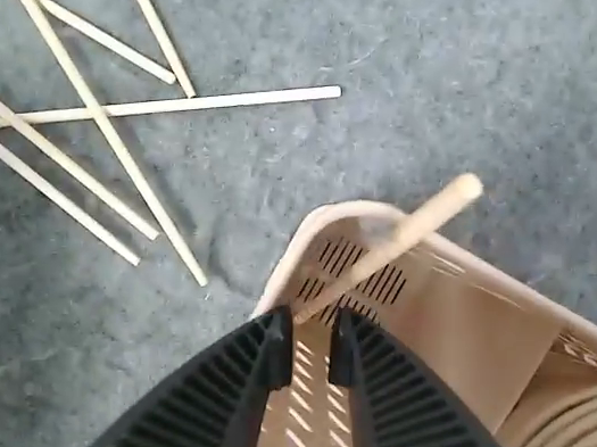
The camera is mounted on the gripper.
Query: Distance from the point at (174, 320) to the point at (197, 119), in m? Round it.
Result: approx 0.11 metres
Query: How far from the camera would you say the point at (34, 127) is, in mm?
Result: Roughly 271 millimetres from the viewpoint.
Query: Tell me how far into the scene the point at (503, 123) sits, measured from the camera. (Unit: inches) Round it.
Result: 11 inches from the camera.
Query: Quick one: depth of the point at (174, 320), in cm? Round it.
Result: The point at (174, 320) sits about 28 centimetres away.
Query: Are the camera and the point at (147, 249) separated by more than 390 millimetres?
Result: no
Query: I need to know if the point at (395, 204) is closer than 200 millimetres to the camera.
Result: no
